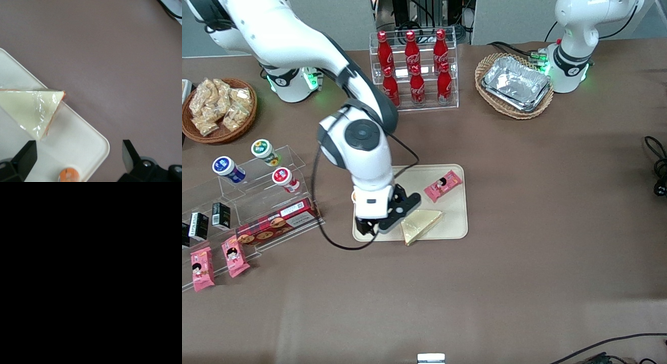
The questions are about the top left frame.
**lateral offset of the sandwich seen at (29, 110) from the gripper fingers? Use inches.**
Left: 4.6 in

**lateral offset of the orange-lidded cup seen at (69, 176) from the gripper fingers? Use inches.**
Left: 1.5 in

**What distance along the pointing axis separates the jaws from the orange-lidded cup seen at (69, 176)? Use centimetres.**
About 16.4 cm

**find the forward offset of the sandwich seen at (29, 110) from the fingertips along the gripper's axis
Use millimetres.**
About 147 mm

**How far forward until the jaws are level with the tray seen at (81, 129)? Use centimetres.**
About 20.0 cm

